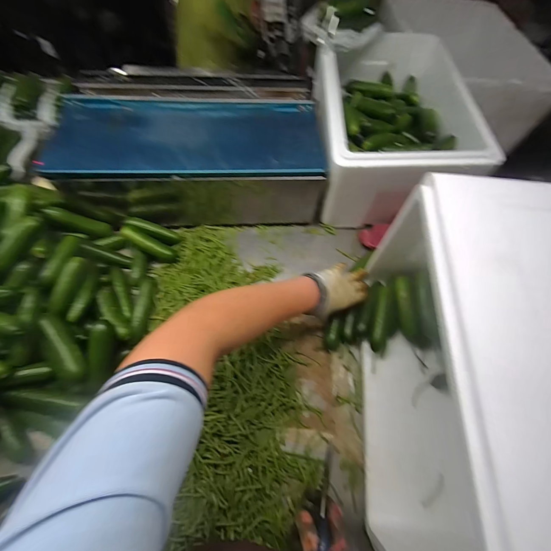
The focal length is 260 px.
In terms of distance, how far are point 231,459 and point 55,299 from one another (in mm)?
386

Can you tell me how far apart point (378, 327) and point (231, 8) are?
1.064m

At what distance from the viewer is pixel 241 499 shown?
387 mm

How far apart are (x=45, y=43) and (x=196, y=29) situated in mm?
624

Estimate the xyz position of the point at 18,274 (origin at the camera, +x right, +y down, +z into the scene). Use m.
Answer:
(-0.411, -0.002, 0.420)

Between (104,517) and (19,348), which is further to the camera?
(19,348)

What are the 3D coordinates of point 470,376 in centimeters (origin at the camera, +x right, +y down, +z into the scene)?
(16.0, 8.3, 21.5)

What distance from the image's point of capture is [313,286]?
16.26 inches

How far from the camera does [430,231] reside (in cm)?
28.6

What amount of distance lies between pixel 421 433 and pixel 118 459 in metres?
0.449

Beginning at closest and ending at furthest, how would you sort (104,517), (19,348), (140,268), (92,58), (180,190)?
(104,517) < (19,348) < (140,268) < (180,190) < (92,58)

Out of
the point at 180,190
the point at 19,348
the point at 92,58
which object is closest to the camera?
the point at 19,348

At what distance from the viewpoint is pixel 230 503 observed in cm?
37.7

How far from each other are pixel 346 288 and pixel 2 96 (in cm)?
95.7

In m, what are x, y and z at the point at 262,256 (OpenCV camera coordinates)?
(-0.030, -0.042, 0.582)

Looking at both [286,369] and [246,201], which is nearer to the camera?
[286,369]

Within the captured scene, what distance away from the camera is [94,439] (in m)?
0.159

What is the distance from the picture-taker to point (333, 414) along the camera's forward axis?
0.459 meters

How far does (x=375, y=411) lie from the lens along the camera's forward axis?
440mm

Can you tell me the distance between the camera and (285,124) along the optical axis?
0.527 metres

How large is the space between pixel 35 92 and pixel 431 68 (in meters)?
0.993

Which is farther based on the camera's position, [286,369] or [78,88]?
[78,88]

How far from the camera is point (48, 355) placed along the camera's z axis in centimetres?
40.5
